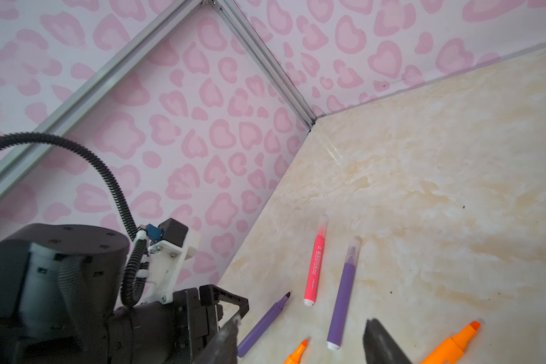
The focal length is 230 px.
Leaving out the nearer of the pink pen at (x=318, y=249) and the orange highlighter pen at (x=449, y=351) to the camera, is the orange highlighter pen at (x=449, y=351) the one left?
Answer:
no
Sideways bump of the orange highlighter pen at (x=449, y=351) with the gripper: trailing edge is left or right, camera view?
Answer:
left
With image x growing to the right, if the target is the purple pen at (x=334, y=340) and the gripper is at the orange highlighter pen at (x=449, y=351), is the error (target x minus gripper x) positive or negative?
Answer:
negative
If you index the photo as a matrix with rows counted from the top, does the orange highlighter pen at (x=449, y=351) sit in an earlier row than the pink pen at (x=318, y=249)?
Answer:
no
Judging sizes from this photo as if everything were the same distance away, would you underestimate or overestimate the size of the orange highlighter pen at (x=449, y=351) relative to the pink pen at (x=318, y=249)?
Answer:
overestimate
